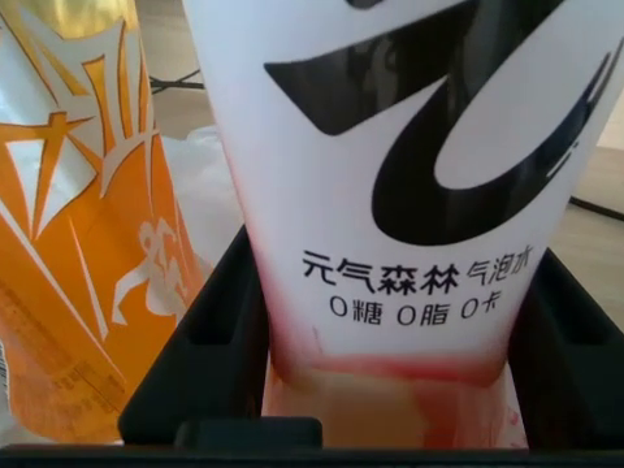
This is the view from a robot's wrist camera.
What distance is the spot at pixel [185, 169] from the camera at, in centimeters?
23.5 centimeters
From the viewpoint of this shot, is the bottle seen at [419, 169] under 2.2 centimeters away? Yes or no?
no
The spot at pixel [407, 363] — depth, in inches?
3.0 inches
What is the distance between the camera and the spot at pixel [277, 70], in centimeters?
4.9 centimeters
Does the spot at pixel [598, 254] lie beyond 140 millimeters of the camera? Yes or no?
yes
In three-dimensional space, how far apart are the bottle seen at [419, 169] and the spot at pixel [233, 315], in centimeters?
5.5 centimeters
